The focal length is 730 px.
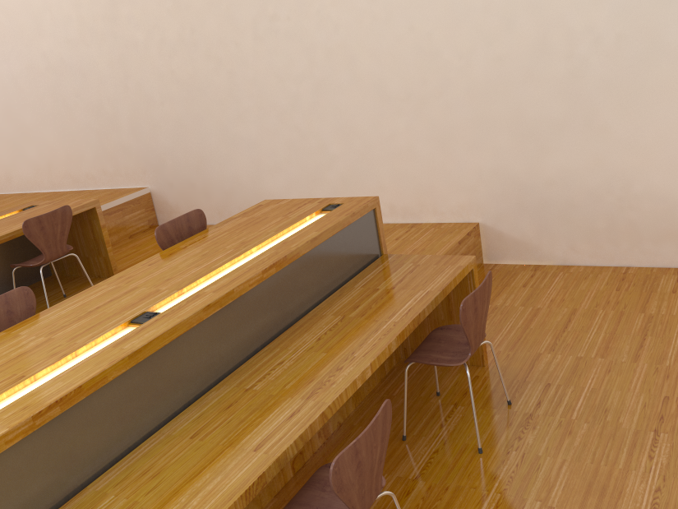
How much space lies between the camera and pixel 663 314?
4.08m

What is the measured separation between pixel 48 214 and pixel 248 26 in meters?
2.14

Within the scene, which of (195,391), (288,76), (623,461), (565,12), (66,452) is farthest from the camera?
(288,76)

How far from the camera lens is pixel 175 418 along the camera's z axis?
2.59 m

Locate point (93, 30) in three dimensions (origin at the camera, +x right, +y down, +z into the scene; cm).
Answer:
(-218, -198, 641)

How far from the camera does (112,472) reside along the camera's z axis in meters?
2.32

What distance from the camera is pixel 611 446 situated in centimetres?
303

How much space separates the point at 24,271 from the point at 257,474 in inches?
160

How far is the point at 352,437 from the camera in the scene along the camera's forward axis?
341cm

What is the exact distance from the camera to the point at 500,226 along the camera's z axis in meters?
5.16

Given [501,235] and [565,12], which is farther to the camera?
[501,235]

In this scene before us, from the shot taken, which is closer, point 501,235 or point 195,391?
point 195,391

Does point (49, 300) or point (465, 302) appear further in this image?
point (49, 300)

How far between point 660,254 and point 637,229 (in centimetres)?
21

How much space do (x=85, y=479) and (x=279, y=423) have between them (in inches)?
25.1

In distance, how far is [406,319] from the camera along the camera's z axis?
3.08 metres

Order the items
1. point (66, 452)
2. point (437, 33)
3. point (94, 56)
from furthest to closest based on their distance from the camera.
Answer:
point (94, 56), point (437, 33), point (66, 452)

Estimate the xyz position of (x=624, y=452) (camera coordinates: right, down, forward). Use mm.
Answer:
(1151, 800, 2977)

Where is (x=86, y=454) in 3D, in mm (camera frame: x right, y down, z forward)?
(-796, 630, 2283)

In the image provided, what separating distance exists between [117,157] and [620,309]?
15.4 feet

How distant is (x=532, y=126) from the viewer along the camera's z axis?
189 inches

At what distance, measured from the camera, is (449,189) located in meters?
5.25

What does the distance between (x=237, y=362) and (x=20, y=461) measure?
0.99m
